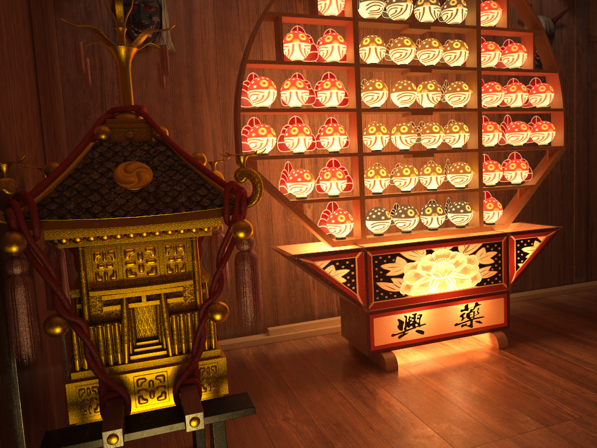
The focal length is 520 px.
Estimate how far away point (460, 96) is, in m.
2.78
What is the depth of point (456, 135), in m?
2.79
